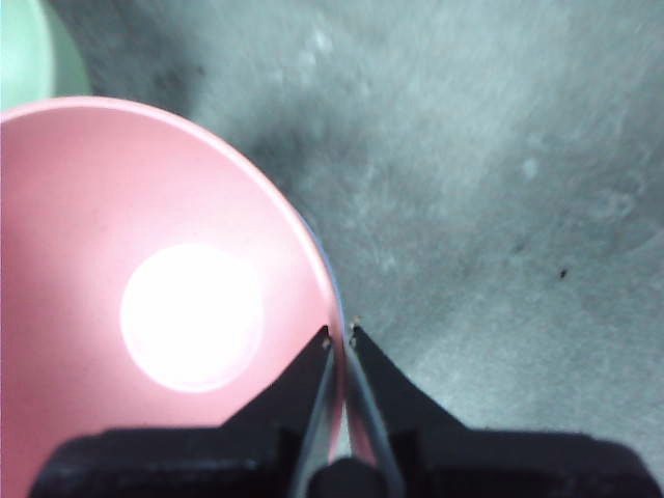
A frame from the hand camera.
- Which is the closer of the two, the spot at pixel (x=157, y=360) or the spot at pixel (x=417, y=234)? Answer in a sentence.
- Looking at the spot at pixel (x=157, y=360) and the spot at pixel (x=417, y=234), the camera sits closer to the spot at pixel (x=157, y=360).
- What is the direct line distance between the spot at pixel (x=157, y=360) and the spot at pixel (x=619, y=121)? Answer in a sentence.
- As the crow flies, the spot at pixel (x=157, y=360) to the spot at pixel (x=619, y=121) is 24.6 cm.
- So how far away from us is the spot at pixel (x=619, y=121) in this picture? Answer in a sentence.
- Looking through the camera, the spot at pixel (x=619, y=121) is about 23.6 cm away.
